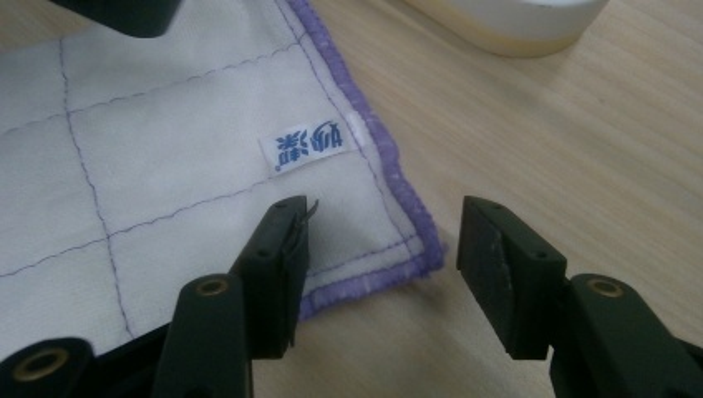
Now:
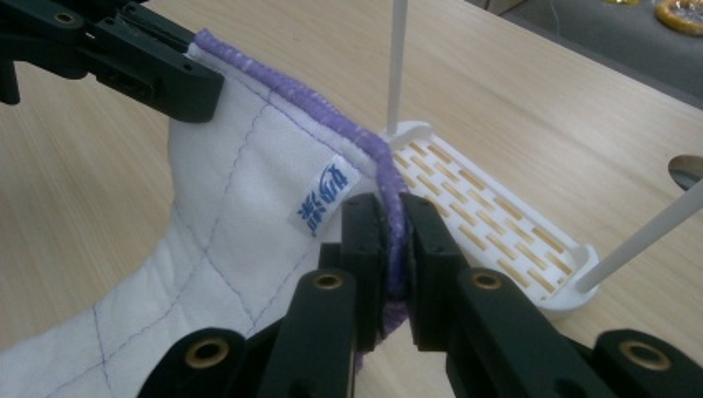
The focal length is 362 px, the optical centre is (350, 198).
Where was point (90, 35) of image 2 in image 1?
moved
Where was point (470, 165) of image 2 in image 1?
out of view
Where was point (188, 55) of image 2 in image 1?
moved
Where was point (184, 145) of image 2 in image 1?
moved
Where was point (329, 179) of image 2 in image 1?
moved
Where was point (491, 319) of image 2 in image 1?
on the gripper
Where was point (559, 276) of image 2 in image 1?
out of view
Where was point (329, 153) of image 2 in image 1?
moved
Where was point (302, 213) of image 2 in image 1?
moved
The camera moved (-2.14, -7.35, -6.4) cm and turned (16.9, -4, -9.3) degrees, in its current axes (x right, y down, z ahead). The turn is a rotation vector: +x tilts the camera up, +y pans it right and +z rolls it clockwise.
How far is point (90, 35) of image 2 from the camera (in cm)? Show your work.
Same point in image 1: it moved, so can't triangulate
Estimated depth ~ 11.7 cm
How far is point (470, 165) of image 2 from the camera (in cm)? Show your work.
Same point in image 1: out of view, so can't triangulate
Estimated depth ~ 26.2 cm
